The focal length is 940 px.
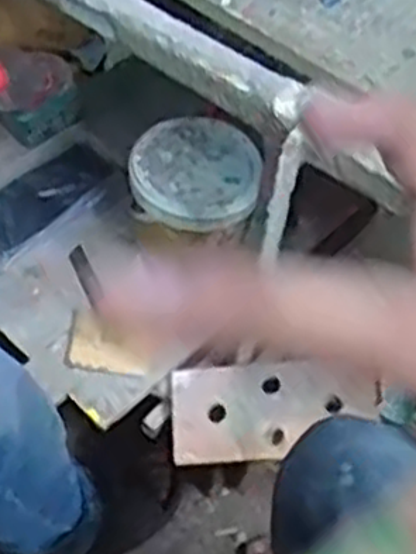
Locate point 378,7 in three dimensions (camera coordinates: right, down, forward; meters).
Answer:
(0.136, -0.215, 0.755)

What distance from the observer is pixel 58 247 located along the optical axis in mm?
989

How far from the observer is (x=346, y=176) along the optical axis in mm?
697

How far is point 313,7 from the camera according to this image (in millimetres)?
748

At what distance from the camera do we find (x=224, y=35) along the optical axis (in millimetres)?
751

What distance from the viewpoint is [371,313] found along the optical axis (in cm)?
15.0

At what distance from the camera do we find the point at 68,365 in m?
0.916

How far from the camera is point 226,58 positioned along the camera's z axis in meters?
0.737

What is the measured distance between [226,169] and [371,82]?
25.6cm

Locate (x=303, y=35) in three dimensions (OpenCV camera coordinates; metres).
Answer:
(0.074, -0.186, 0.727)

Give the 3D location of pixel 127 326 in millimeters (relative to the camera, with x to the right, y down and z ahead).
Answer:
(-82, 50, 953)

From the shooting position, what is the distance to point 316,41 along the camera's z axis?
72.1 cm

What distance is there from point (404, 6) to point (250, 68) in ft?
0.449

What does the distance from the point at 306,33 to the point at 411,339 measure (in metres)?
0.613

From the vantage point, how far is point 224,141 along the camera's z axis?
0.957m
